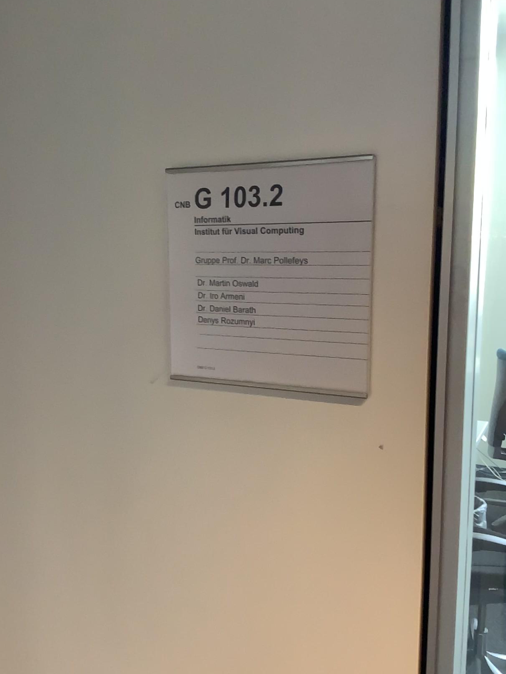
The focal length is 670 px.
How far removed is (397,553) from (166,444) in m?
0.26

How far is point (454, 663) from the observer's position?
0.63 meters

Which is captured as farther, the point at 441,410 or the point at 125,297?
the point at 125,297

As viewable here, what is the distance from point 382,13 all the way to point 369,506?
437 mm

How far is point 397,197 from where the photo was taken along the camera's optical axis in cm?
58

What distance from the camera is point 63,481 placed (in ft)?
2.59

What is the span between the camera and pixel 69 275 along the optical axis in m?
0.75

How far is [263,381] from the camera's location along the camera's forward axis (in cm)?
66

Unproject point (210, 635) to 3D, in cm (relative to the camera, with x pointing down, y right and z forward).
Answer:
(32, -5, 72)

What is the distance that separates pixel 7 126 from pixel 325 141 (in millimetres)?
384

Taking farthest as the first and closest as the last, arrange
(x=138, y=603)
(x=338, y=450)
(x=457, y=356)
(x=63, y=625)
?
1. (x=63, y=625)
2. (x=138, y=603)
3. (x=338, y=450)
4. (x=457, y=356)

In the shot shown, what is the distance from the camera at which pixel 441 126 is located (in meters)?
0.56

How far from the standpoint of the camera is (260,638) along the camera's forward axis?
2.27 feet

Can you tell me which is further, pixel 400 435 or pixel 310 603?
pixel 310 603

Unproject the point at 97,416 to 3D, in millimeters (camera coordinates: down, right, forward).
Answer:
(90, -175, 753)

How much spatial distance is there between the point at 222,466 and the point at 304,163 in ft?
1.02

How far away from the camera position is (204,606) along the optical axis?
0.72 meters

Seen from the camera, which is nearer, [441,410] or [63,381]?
[441,410]

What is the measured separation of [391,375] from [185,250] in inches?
9.5

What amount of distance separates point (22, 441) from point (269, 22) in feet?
1.79

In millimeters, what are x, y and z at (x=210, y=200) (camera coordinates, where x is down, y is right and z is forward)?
(-134, -42, 655)

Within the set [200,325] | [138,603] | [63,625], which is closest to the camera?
[200,325]

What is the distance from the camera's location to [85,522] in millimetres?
780
